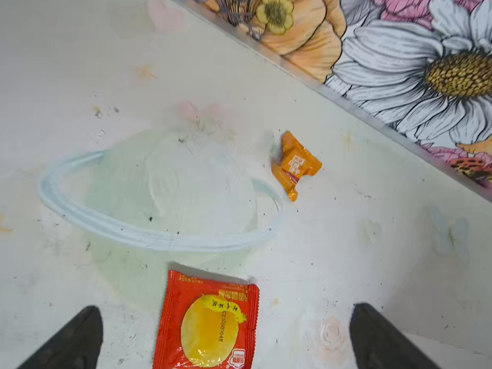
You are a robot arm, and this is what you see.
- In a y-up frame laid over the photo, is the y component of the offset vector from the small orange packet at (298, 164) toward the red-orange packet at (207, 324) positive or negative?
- Negative
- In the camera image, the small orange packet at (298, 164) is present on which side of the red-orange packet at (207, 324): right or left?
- Right
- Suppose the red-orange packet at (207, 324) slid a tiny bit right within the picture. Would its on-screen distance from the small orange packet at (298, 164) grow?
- No
